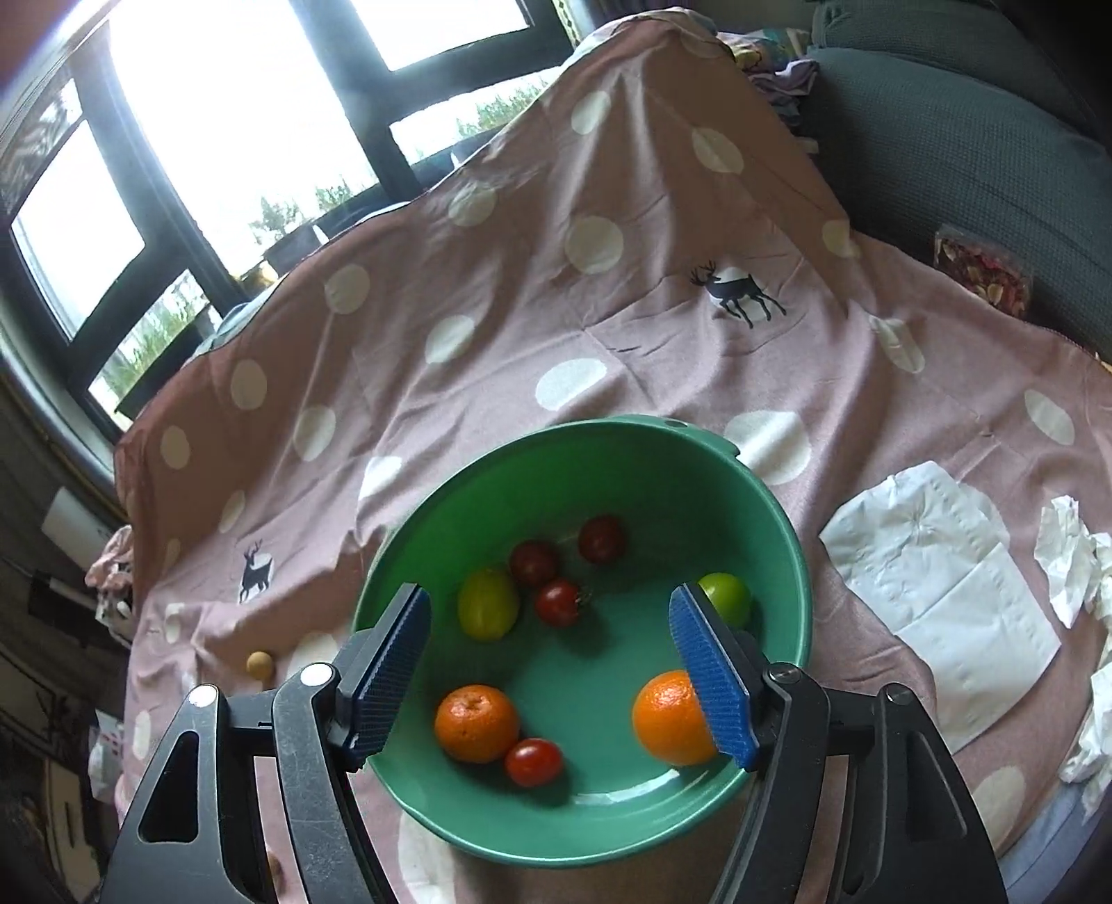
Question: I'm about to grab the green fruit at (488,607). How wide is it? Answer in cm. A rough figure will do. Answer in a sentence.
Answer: The real width of the green fruit at (488,607) is roughly 3 cm.

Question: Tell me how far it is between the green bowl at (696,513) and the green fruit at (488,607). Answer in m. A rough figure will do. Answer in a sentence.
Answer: The real-world distance between the green bowl at (696,513) and the green fruit at (488,607) is approximately 0.12 m.

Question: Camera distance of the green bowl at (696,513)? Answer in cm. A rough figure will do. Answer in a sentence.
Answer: The green bowl at (696,513) appears at a camera distance of 21 cm.

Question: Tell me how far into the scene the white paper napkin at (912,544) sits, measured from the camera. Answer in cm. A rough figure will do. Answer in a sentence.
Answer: The distance between the lens and the white paper napkin at (912,544) is 18 cm.

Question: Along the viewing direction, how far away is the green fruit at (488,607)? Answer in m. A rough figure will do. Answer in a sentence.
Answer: Looking through the camera, the green fruit at (488,607) is about 0.22 m away.

